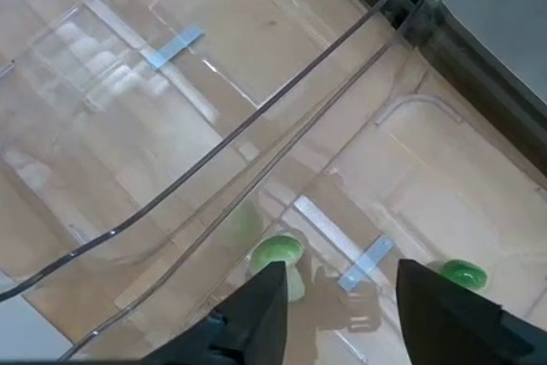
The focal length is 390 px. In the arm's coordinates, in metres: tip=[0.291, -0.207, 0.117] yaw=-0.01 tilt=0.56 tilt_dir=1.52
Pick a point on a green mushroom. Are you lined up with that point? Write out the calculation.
Green mushroom: pixel (281, 249)
Spot straight below the gripper: (313, 287)
Gap right in the picture ~ -0.018 m
Gap up in the picture ~ 0.019 m
Picture right, in the arm's axes = (cos(yaw), sin(yaw)) = (cos(-0.01), sin(-0.01)) = (1.000, -0.010)
Picture up, in the arm's axes = (-sin(yaw), cos(yaw)) = (0.010, 1.000)
Move = gap right * picture right + gap up * picture up = -0.018 * (1.000, -0.010) + 0.019 * (0.010, 1.000) = (-0.018, 0.019) m
Target = tip + move = (0.291, -0.207) + (-0.018, 0.019) = (0.273, -0.188) m
Length of the move = sqrt((-0.018)**2 + 0.019**2) = 0.026 m
Lined up (within 0.02 m)? 0.026 >= 0.02, so no
